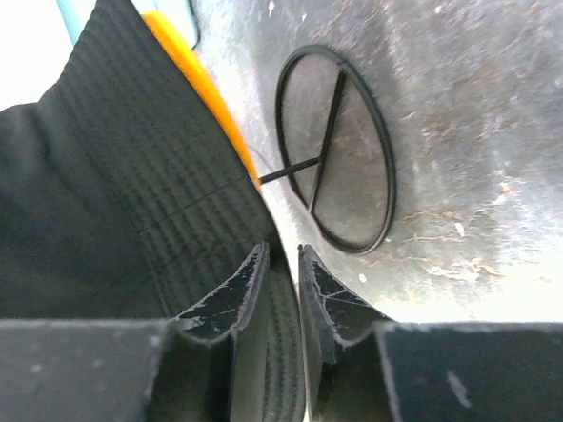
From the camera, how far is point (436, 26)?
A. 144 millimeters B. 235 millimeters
A
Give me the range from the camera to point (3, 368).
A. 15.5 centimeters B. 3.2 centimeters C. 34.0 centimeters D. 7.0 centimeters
B
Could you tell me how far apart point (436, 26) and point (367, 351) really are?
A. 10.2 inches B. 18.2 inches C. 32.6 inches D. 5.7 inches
D
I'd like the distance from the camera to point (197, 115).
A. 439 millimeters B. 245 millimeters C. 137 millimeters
C
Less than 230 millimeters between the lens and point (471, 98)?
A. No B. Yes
B
